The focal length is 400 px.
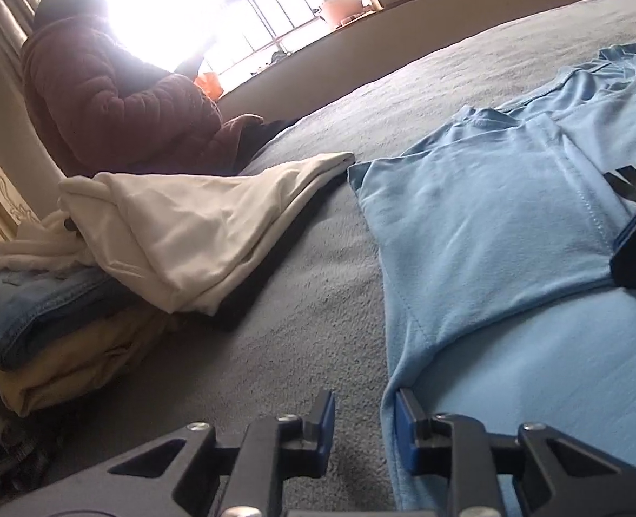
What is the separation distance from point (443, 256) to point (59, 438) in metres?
0.39

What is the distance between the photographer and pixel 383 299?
0.21 metres

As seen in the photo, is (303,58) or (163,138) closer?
(163,138)

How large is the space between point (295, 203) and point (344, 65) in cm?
123.2

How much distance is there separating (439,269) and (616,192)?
0.352 feet

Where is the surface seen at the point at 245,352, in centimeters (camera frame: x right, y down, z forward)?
(-4.6, 5.8, 24.9)

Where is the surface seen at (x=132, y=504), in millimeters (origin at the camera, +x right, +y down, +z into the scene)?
(-35, 43, 57)

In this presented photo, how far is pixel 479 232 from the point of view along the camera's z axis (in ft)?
0.67

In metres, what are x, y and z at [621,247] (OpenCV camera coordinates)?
(0.116, -0.008, 0.124)

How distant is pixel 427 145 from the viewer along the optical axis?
336 mm

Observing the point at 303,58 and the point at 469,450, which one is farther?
the point at 303,58

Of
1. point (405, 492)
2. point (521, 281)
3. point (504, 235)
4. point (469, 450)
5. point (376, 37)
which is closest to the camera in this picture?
point (469, 450)

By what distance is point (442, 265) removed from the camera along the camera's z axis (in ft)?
0.65

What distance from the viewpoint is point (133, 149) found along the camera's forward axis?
25.16 inches

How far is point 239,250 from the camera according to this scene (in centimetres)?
31.8

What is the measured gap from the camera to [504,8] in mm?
1192

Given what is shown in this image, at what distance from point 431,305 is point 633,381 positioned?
0.322ft

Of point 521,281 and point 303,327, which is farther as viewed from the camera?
point 303,327

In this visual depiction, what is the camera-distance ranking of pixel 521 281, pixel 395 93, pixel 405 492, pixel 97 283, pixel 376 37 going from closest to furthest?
pixel 405 492 < pixel 521 281 < pixel 97 283 < pixel 395 93 < pixel 376 37

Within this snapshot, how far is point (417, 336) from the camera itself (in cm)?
16.9

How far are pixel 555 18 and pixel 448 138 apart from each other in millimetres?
532

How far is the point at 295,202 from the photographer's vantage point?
1.159ft

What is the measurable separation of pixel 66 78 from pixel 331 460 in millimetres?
702
